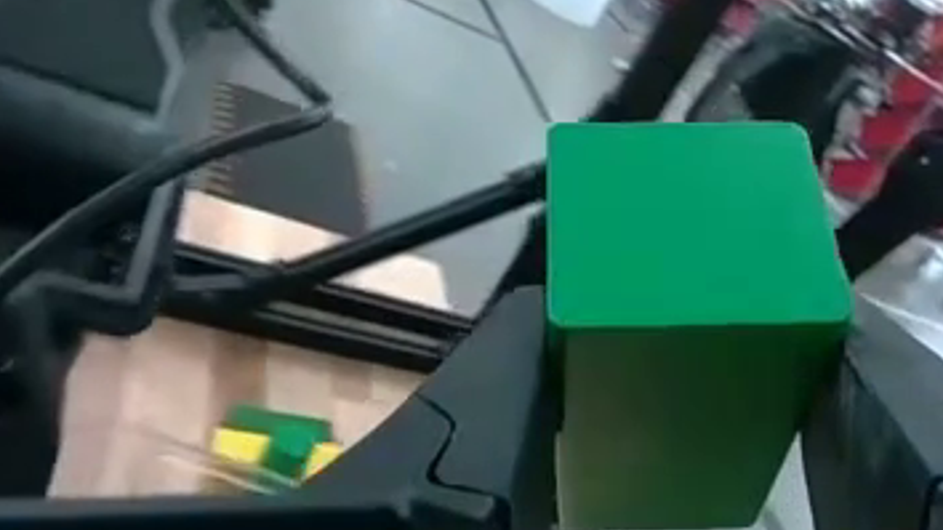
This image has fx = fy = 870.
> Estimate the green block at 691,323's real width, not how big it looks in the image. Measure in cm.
about 3.1 cm
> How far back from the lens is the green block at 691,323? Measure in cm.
about 8.7 cm
